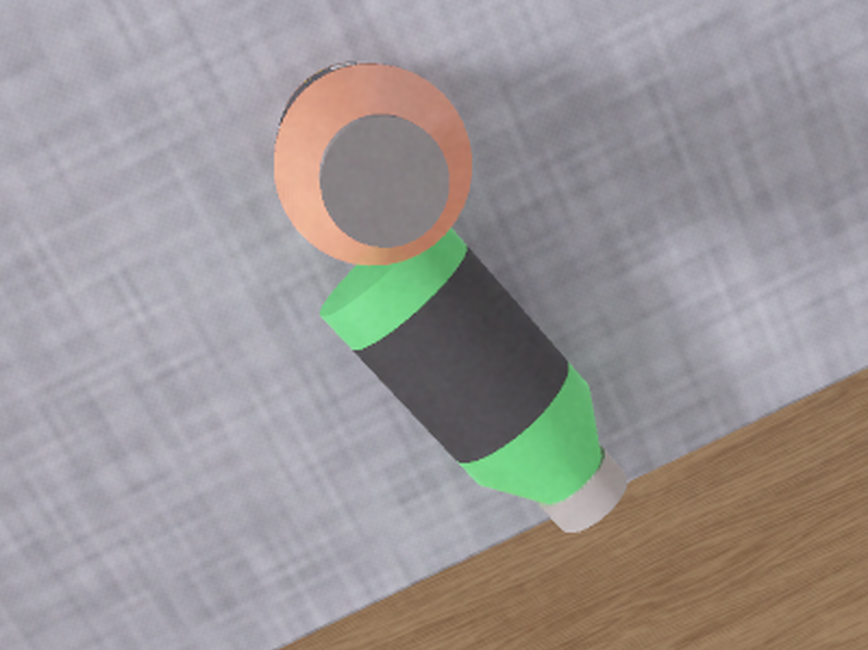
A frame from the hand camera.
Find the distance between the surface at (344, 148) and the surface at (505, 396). About 12.8cm
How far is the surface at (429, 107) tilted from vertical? About 27°
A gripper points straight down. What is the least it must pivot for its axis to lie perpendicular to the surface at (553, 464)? About 28°
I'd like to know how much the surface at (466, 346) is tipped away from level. About 10°
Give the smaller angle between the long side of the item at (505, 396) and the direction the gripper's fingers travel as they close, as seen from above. About 49°
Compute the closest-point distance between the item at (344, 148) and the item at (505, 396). About 0.5cm
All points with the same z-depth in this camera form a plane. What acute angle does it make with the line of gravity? About 76°
